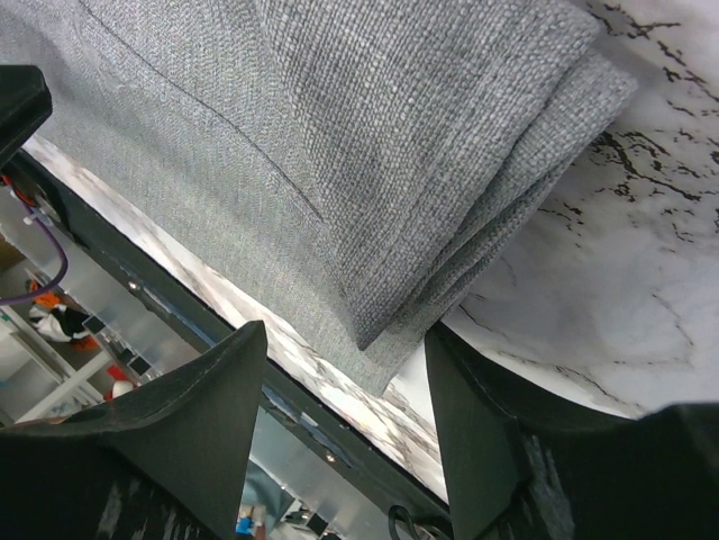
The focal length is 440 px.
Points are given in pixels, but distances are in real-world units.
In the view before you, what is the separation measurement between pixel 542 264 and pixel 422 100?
5.6 centimetres

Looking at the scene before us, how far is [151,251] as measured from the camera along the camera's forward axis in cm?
31.9

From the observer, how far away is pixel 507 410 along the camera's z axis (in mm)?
75

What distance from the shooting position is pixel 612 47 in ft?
0.237

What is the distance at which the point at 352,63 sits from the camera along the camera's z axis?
8.0 cm

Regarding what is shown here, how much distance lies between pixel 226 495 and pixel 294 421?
287 mm

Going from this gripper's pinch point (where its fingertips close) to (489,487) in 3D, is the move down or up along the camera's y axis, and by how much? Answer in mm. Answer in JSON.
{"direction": "down", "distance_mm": 17}

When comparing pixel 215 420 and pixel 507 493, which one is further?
pixel 215 420

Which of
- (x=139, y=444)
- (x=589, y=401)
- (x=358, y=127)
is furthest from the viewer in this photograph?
(x=589, y=401)

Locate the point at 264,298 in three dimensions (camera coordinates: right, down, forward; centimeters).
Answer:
(-4.4, 1.2, 19.9)

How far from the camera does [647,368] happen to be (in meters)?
0.113

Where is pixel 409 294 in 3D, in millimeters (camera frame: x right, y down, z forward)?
(11, 5, 108)

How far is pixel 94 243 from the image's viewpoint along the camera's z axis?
0.406m

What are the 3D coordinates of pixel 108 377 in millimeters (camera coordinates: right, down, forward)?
(-1148, 474, 1975)

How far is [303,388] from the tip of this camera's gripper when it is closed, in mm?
189

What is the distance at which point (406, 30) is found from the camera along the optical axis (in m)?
0.073

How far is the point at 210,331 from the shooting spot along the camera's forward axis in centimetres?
37.2

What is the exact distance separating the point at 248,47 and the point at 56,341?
7.577 feet

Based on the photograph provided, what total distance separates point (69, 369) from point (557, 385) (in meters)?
2.224

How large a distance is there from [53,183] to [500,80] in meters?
0.411

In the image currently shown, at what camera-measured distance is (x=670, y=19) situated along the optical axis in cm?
6.6

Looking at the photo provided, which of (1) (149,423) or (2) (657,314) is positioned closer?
(1) (149,423)

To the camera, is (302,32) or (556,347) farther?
(556,347)

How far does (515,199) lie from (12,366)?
2427 millimetres

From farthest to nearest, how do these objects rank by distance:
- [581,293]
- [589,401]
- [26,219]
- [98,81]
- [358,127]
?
[26,219]
[98,81]
[589,401]
[581,293]
[358,127]

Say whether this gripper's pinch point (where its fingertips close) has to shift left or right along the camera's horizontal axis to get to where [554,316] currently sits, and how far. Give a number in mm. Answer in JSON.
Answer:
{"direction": "right", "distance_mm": 59}

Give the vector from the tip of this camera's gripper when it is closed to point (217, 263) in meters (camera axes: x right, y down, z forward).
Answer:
(-0.062, -0.024, 0.056)
